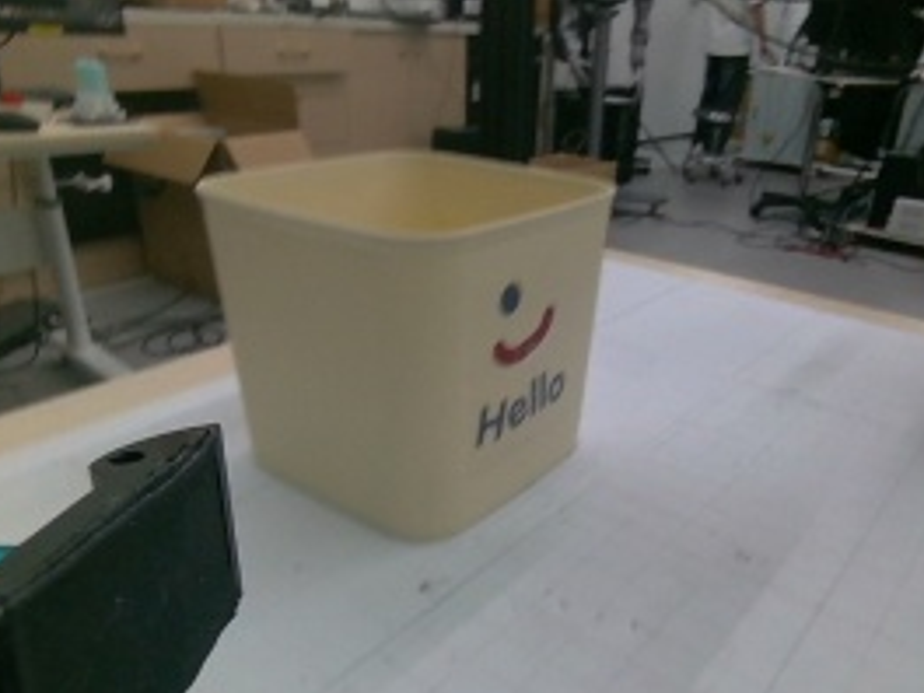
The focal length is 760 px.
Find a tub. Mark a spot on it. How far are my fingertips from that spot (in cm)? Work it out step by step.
Where the fingertips would meet: pixel (586, 467), depth ≈ 11.4 cm
Tub: pixel (411, 327), depth ≈ 29.6 cm
Ahead = object depth - fingertip depth = 29.6 - 11.4 = 18.2 cm
Right of the fingertips ≈ -5.3 cm
Down from the fingertips ≈ -4.2 cm
Distance = sqrt(ahead^2 + right^2 + down^2) = sqrt(18.2^2 + (-5.3)^2 + (-4.2)^2) = 19.4 cm
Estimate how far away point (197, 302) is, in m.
2.28
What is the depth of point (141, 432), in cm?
43.6
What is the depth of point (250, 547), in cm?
34.1
